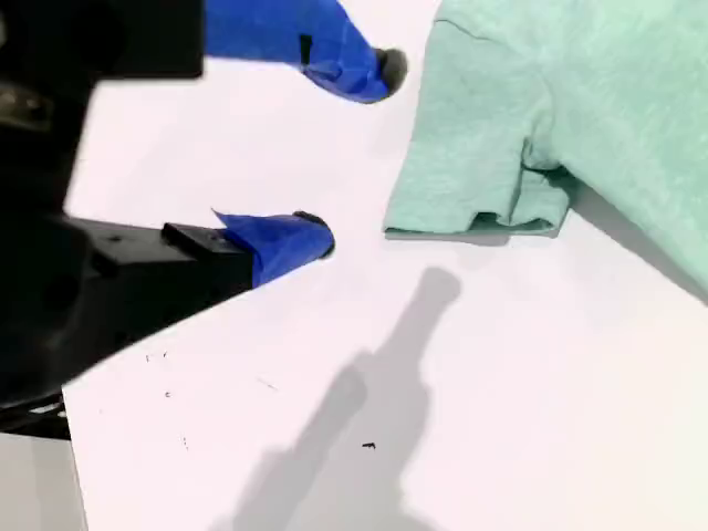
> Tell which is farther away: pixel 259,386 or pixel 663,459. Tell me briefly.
Comparing pixel 663,459 and pixel 259,386, the more distant object is pixel 259,386.
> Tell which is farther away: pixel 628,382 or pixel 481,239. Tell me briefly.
Comparing pixel 481,239 and pixel 628,382, the more distant object is pixel 481,239.
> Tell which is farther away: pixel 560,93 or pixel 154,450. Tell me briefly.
Comparing pixel 154,450 and pixel 560,93, the more distant object is pixel 154,450.
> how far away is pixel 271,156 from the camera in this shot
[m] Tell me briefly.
In this image, the depth of pixel 271,156 is roughly 0.266 m.
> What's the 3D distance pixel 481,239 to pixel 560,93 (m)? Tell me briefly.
Measured in 3D, the distance from pixel 481,239 to pixel 560,93 is 0.060 m.
